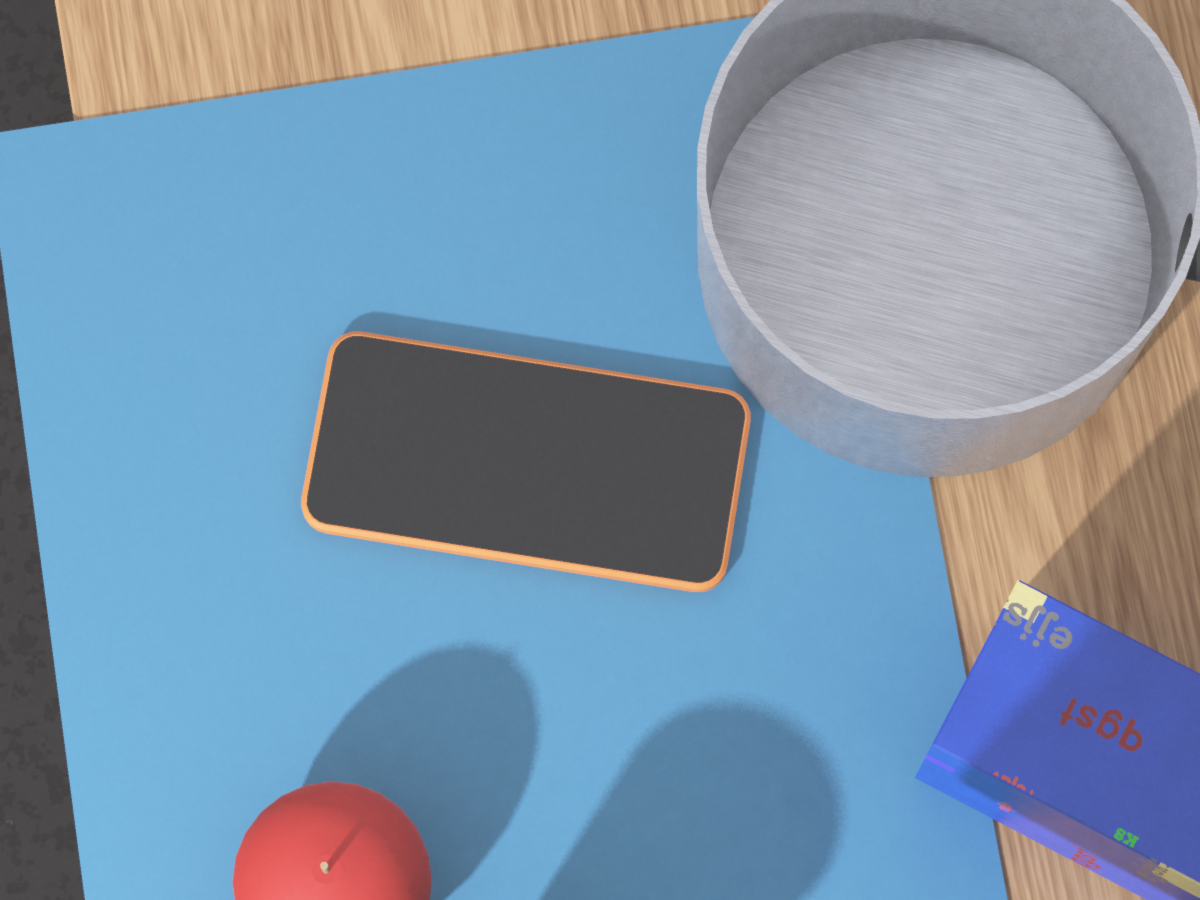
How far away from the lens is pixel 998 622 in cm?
126.8

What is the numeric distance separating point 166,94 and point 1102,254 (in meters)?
0.34

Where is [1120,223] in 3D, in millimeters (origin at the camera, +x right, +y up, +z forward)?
(186, 81, 1371)

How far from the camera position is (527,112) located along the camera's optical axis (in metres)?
1.39

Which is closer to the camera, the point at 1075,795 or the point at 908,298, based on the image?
the point at 1075,795

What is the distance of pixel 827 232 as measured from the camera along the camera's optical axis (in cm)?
137.0

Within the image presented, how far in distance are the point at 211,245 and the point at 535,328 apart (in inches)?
4.72

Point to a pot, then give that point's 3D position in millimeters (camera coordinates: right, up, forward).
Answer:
(943,220), at (123, 82, 1371)

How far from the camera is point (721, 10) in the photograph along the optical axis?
4.580 feet

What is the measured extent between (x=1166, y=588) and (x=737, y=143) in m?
0.22

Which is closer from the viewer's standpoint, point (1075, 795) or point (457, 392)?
point (1075, 795)

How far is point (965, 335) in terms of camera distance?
4.467 feet

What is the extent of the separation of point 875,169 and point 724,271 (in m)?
0.12

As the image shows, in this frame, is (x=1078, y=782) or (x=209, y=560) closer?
(x=1078, y=782)

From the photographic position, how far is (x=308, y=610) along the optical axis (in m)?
1.34

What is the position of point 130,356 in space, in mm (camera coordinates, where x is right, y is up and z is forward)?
(-167, 33, 1364)

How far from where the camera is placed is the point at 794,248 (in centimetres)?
136.9

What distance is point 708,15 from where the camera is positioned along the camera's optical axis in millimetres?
1395
